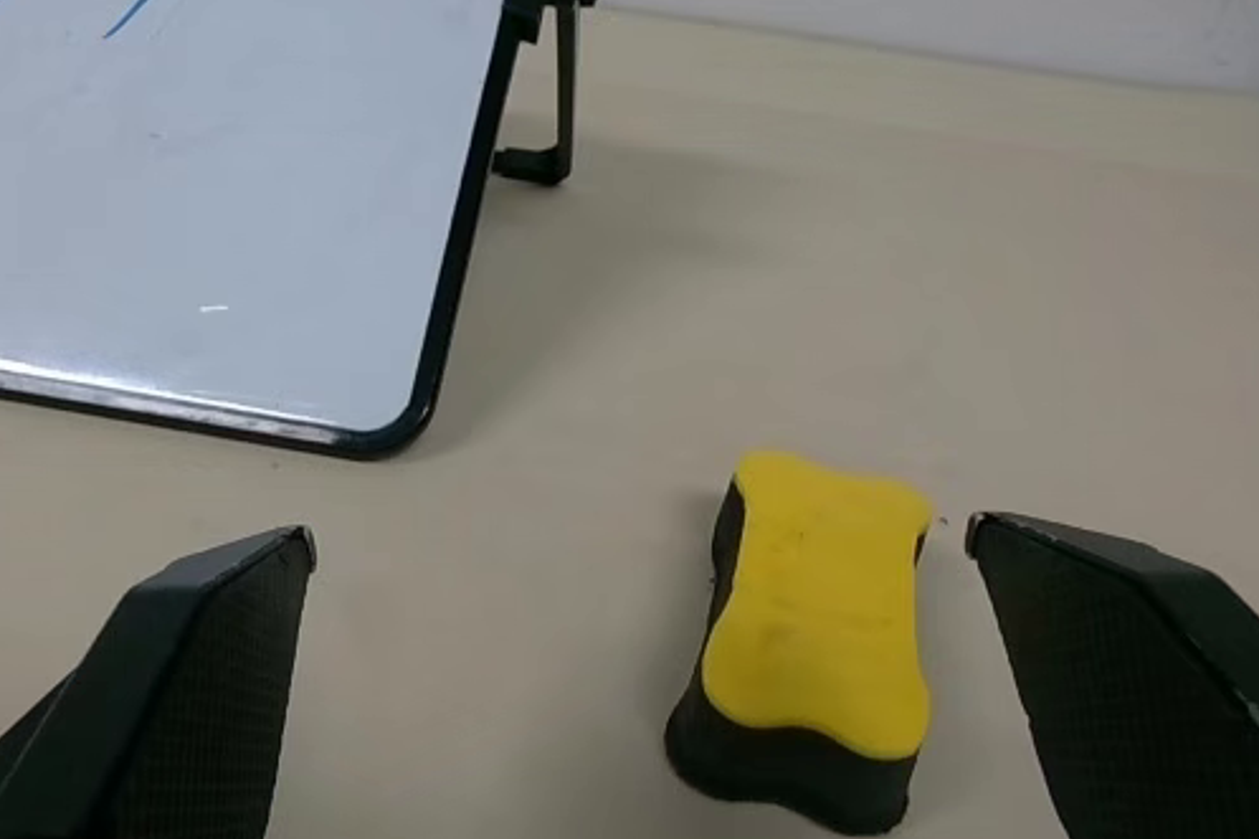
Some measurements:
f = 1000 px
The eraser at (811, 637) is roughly 38 millimeters across.
